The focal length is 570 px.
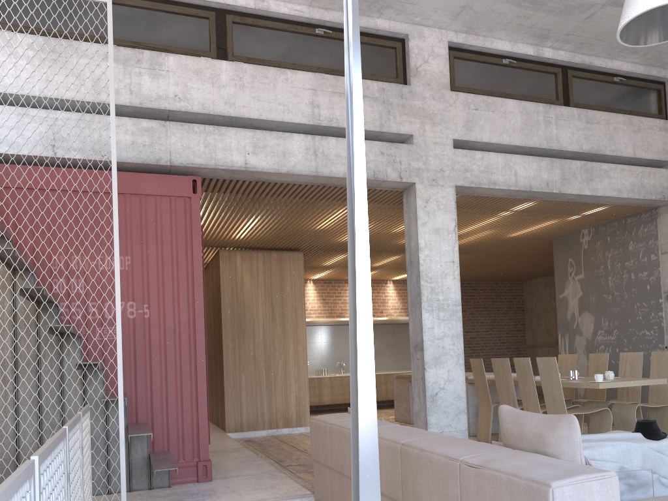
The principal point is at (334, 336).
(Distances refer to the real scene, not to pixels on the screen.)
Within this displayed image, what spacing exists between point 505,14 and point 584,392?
6.08 m

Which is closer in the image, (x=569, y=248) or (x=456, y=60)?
(x=456, y=60)

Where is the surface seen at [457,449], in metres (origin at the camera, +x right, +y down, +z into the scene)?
(0.63, 0.57, 2.92)

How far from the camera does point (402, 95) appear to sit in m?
6.57

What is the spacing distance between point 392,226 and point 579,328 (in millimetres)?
3802

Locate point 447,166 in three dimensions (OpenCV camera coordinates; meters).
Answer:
(1.34, -2.01, 6.73)

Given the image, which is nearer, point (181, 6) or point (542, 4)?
point (181, 6)

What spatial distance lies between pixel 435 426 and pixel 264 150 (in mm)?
3555

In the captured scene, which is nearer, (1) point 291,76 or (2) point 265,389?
(1) point 291,76

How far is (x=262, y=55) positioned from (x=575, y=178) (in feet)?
13.7

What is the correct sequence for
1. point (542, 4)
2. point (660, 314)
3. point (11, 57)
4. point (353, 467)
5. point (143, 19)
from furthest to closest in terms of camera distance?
1. point (660, 314)
2. point (542, 4)
3. point (143, 19)
4. point (11, 57)
5. point (353, 467)

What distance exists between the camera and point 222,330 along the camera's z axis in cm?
979

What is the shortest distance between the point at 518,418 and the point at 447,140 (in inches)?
189

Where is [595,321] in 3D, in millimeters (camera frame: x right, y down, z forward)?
(4325, -244, 9445)

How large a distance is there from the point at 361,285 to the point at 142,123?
4.41 meters

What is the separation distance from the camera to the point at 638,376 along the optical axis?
7.50m

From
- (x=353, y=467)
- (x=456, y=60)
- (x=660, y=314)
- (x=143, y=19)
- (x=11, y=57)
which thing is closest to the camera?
(x=353, y=467)

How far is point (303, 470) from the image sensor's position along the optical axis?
661 centimetres

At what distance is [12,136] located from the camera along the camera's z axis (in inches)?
205

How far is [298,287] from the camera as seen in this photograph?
10123 mm

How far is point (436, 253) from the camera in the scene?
261 inches

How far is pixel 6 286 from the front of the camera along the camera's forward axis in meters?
5.13

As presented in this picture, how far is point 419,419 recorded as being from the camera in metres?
6.66
